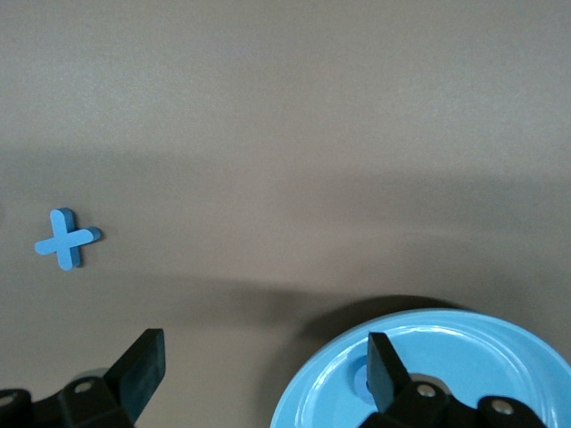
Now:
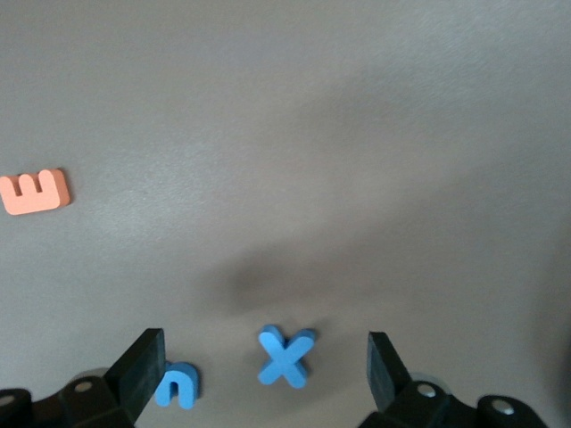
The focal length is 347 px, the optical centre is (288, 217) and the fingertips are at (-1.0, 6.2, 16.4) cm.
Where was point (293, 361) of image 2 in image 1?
[70, 246]
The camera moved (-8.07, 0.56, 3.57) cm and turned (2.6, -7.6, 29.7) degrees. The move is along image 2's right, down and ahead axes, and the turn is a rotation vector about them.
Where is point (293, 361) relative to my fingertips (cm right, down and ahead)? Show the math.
Match in image 1: (70, 246)
Lens distortion: small
With the camera's turn undone = (70, 246) rotated by (-2.6, 7.6, -29.7) degrees = (169, 347)
Shift in x = 169 - 293 = -124 px
Pixels from centre = 169 - 288 = -119 px
Depth = (focal length * move right - pixels from centre * move ahead) / shift = (347 * (-8.07) - (-119) * 3.57) / (-124) = (-2800.29 - (-424.83)) / (-124) = -2375.46 / (-124) = 19.2 cm
Right of the camera = (x - centre x) * depth / focal length = (293 - 288) * 19.2 / 347 = 0.3 cm
Down from the camera = (y - centre y) * depth / focal length = (361 - 217) * 19.2 / 347 = 8.0 cm
From the fingertips = (right, down, depth) - fingertips = (0.3, 8.0, 19.2) - (-1.0, 6.2, 16.4) = (1.3, 1.8, 2.8) cm
If I closed now, would that point be between the fingertips? no
